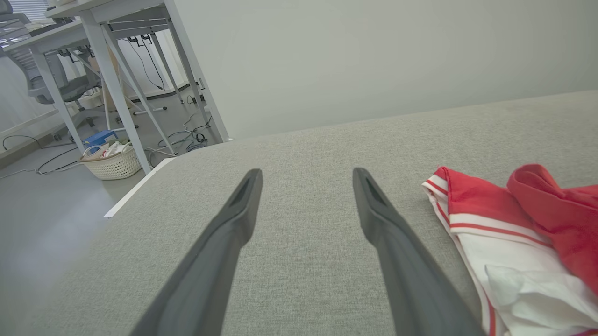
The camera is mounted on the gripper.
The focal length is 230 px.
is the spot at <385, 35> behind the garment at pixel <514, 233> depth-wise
Yes.
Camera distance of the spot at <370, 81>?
Looks like 24.6 in.
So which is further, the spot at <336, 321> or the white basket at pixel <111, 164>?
The white basket at pixel <111, 164>, it's more distant.
